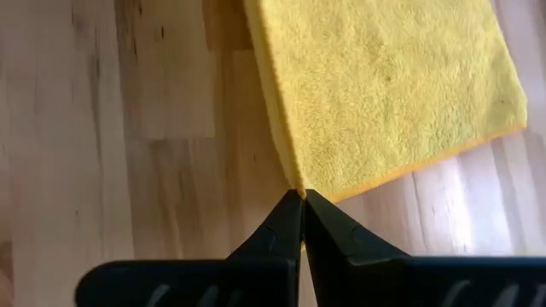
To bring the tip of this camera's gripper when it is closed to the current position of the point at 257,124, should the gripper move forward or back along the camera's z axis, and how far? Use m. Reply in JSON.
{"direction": "forward", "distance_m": 0.050}

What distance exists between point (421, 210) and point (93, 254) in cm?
19.5

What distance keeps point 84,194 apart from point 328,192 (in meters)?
0.122

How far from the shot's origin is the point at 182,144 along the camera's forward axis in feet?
0.468

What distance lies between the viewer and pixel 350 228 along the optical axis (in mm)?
72

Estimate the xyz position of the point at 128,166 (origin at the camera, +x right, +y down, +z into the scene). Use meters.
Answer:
(-0.070, 0.006, 0.132)

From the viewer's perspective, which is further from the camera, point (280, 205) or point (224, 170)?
point (224, 170)

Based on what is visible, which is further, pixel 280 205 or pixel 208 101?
pixel 208 101

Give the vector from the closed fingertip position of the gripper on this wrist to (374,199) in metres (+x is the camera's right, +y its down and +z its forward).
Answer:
(0.054, 0.011, 0.069)

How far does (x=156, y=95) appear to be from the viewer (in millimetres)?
142

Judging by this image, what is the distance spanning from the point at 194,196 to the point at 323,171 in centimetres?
7.2

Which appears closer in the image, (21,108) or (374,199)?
(21,108)

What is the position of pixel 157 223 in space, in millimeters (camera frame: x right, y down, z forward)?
(-56, 33, 133)

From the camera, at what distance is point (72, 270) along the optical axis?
11.8 cm

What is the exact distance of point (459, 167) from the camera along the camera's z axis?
0.691ft

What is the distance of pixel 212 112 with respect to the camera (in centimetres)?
15.1

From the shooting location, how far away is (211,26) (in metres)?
0.159

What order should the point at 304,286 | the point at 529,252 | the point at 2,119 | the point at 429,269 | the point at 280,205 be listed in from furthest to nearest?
1. the point at 529,252
2. the point at 304,286
3. the point at 2,119
4. the point at 280,205
5. the point at 429,269

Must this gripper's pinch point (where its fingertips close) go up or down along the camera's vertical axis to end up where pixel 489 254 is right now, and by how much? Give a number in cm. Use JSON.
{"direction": "down", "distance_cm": 5.7}

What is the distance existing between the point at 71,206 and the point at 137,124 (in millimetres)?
47

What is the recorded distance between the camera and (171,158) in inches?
5.50

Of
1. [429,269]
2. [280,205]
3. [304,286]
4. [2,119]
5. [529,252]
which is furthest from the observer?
[529,252]

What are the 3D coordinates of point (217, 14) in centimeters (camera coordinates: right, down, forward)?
(-3.3, -8.2, 16.1)

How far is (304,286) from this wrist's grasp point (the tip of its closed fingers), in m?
0.071

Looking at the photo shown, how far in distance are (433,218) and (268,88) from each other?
14.7cm

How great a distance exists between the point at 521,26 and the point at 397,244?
264mm

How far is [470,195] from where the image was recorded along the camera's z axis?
0.690 feet
